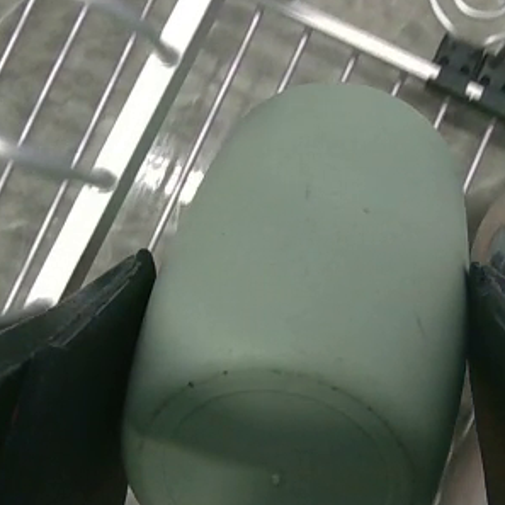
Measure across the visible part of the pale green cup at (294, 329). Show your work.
True size: about 5.6 cm
Edge pixels: (151, 297), (465, 368)
Size in pixels = sqrt((465 - 151)^2 + (368 - 297)^2) = 322 px
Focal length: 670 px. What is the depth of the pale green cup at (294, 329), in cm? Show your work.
Distance from the camera = focal length * true size / size in pixels = 670 * 5.6 / 322 = 11.7 cm
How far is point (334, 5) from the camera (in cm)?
34.5
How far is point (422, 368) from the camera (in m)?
0.11
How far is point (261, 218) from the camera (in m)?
0.12
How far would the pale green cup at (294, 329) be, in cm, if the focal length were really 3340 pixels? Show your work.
Distance from the camera = focal length * true size / size in pixels = 3340 * 5.6 / 322 = 58.1 cm
